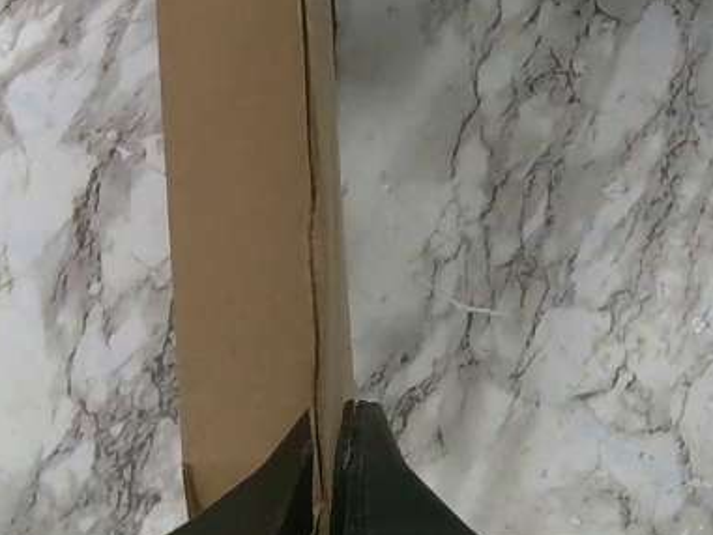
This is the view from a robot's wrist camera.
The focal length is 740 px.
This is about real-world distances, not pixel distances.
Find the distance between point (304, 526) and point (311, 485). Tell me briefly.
The distance is about 1.1 cm.
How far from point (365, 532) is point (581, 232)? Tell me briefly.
It's about 25.7 cm.
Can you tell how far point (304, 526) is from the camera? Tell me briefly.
Around 8.7 cm.
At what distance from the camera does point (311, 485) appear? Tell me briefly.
9.7 cm from the camera.
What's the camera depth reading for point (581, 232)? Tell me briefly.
About 31.4 cm.
